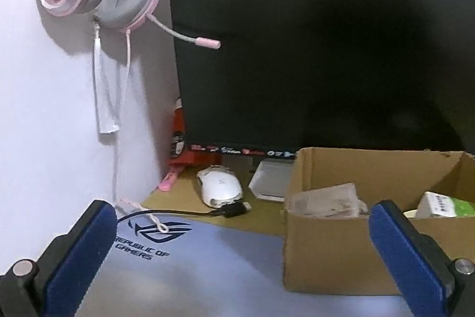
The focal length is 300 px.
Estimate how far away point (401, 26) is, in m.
0.301
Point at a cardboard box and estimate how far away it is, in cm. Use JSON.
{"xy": [329, 256], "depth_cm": 24.6}
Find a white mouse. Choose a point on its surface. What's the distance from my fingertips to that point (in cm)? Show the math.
Where the fingertips would meet: at (243, 194), depth ≈ 13.1 cm
White mouse: at (221, 188), depth ≈ 45.6 cm
Forward = object depth - fingertip depth = 45.6 - 13.1 = 32.5 cm
Right of the fingertips ≈ -3.3 cm
Down from the fingertips ≈ 7.7 cm
Straight-line distance = sqrt(forward^2 + right^2 + down^2) = sqrt(32.5^2 + (-3.3)^2 + 7.7^2) = 33.6 cm
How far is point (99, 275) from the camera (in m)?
0.292
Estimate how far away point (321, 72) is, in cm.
34.9
